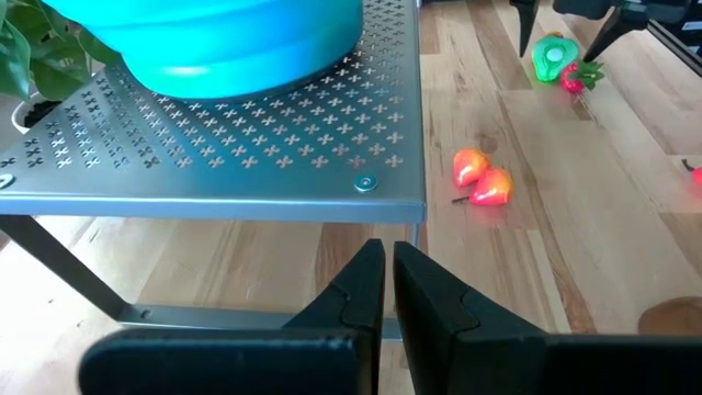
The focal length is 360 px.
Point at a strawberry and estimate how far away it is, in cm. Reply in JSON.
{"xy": [581, 75], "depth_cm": 39.3}
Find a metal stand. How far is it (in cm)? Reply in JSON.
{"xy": [151, 316], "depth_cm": 26.0}
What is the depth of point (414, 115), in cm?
16.8
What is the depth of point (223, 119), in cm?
18.2
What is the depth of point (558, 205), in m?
0.30
